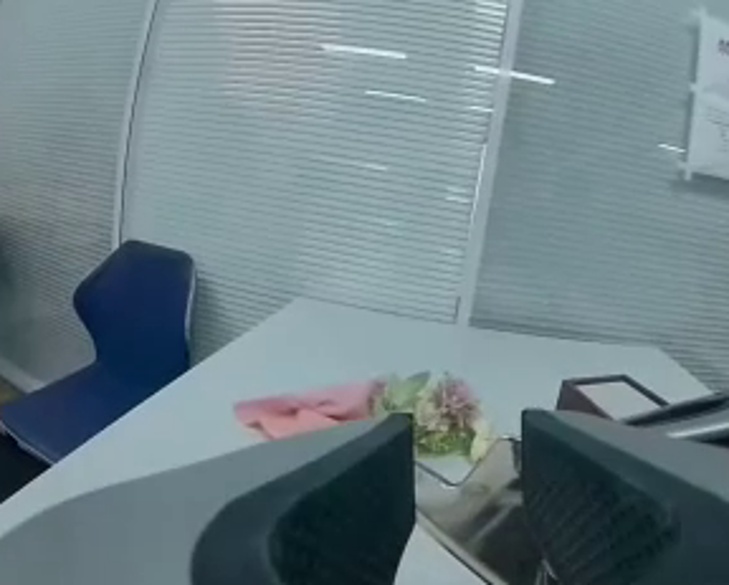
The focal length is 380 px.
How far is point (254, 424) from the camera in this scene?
1.696 feet

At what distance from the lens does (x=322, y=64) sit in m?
0.92

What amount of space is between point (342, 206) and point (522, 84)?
0.56 meters

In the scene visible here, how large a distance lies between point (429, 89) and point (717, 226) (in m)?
0.90

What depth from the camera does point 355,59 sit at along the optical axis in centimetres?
89.5

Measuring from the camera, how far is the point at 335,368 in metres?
0.71

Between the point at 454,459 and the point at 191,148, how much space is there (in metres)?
1.06

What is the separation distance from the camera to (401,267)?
1.00 m

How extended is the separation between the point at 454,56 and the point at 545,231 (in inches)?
20.25

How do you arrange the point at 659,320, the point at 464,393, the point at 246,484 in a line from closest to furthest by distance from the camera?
the point at 246,484 < the point at 464,393 < the point at 659,320

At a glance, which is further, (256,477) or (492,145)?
(492,145)

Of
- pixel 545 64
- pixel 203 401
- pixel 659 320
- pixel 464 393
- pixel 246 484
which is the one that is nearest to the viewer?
pixel 246 484

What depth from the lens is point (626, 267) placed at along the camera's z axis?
0.85 meters

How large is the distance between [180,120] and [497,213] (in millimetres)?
951

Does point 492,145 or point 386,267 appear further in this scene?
point 386,267

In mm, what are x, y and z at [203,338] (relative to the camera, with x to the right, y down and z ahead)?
(-496, 145, 1205)

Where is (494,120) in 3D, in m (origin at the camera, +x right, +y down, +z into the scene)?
(0.311, -0.428, 0.844)

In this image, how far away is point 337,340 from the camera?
832 millimetres

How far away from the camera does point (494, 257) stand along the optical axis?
933mm

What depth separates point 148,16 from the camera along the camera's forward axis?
3.278 feet

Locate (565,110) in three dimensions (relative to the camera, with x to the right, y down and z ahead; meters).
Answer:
(0.494, -0.460, 0.798)

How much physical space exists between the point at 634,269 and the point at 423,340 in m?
0.60

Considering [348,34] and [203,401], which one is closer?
[203,401]
